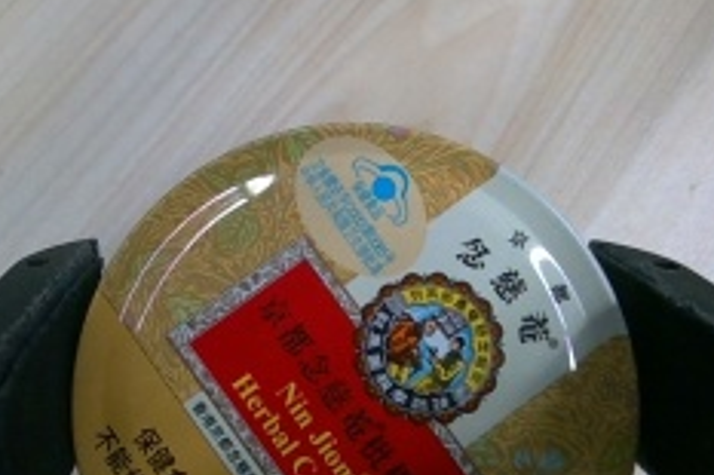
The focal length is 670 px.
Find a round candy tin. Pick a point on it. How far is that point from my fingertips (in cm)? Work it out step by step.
Where the fingertips would meet: pixel (338, 283), depth ≈ 11.4 cm
Round candy tin: pixel (357, 396), depth ≈ 7.4 cm
Forward = object depth - fingertip depth = 7.4 - 11.4 = -4.0 cm
Right of the fingertips ≈ -0.1 cm
Down from the fingertips ≈ 1.0 cm
Distance = √(forward² + right² + down²) = √((-4.0)² + (-0.1)² + 1.0²) = 4.1 cm
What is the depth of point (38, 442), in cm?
7.4
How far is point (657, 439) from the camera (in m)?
0.08
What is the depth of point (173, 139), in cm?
17.4
